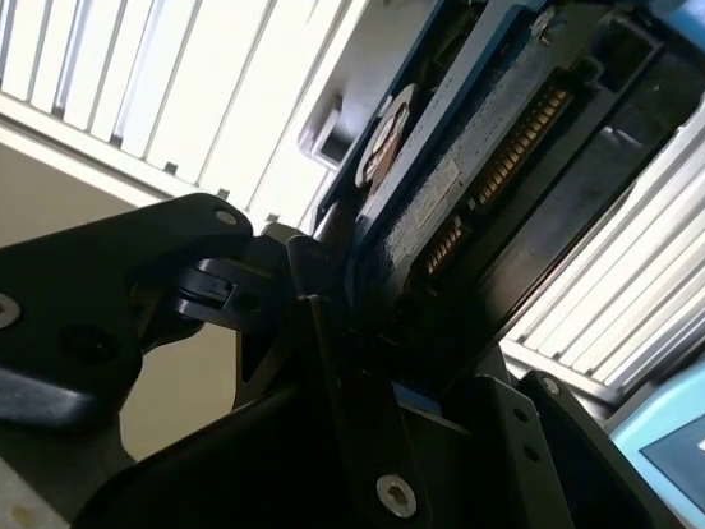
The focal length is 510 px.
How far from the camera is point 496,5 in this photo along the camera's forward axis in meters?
0.117

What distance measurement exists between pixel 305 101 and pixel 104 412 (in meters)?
0.300

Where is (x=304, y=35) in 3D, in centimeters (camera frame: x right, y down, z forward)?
(-3.0, -14.3, 31.7)

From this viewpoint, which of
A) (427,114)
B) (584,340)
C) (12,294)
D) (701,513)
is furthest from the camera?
(701,513)

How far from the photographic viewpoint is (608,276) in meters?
0.403

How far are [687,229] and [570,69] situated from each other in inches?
14.38

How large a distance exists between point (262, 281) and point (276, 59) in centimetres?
25.5

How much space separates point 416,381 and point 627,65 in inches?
2.88

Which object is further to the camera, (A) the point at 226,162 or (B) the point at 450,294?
(A) the point at 226,162

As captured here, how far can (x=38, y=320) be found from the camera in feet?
0.225

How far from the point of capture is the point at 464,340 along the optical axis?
0.107m

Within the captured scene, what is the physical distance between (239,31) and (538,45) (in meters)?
0.263

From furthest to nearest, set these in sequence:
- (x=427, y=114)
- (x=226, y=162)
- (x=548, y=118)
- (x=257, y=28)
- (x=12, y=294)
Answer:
(x=226, y=162) > (x=257, y=28) > (x=427, y=114) > (x=548, y=118) > (x=12, y=294)

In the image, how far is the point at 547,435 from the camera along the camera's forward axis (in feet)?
0.362

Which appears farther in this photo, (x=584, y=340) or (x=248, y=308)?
(x=584, y=340)

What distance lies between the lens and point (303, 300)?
0.327 feet

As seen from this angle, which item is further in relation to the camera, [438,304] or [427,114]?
[427,114]

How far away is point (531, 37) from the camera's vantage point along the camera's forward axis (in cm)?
10.3

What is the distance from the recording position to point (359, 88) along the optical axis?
32.5cm

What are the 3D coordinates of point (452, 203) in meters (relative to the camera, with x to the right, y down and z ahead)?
(0.021, -0.013, 0.105)

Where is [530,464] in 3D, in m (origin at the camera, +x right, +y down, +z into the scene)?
(0.030, 0.034, 0.085)

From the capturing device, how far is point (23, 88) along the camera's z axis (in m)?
0.340

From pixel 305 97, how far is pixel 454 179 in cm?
25.0
